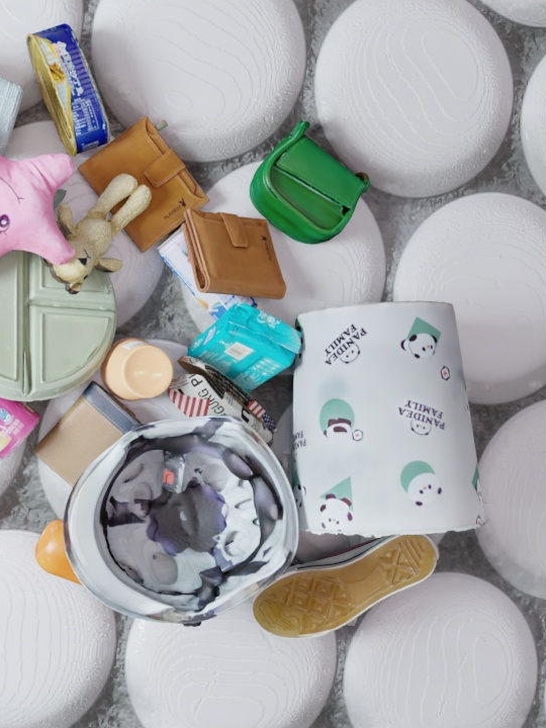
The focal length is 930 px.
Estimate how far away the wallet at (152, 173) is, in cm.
112.7
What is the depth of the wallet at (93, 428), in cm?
111.8
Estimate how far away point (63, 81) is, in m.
1.06
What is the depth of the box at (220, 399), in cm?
110.8
